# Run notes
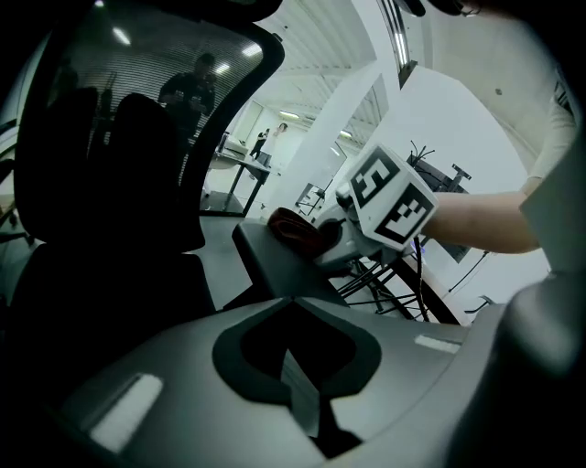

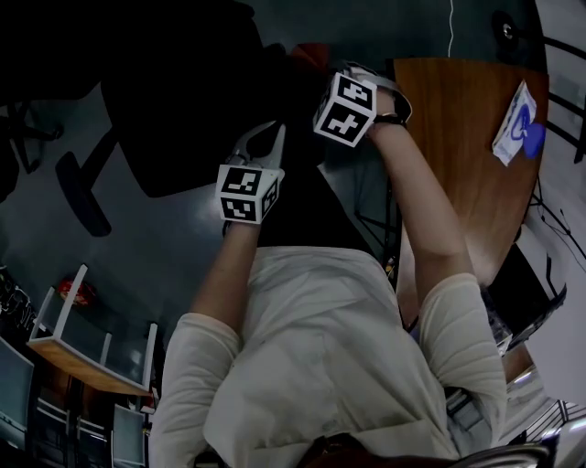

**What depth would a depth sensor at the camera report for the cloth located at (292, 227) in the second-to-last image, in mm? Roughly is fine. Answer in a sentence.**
Relative to the camera, the cloth located at (292, 227) in the second-to-last image sits at a depth of 195mm.

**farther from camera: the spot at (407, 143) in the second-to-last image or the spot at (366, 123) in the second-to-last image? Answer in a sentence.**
In terms of distance to the camera, between the spot at (407, 143) in the second-to-last image and the spot at (366, 123) in the second-to-last image the larger belongs to the spot at (366, 123) in the second-to-last image.

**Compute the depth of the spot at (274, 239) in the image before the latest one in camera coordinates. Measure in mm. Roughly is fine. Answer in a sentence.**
Measured from the camera, the spot at (274, 239) in the image before the latest one is 182mm away.

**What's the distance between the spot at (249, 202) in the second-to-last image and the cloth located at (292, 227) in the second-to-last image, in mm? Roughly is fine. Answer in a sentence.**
The distance separating the spot at (249, 202) in the second-to-last image and the cloth located at (292, 227) in the second-to-last image is roughly 1257mm.

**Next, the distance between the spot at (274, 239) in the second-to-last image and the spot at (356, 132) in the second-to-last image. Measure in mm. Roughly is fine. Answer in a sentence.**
The vector from the spot at (274, 239) in the second-to-last image to the spot at (356, 132) in the second-to-last image has a length of 4614mm.

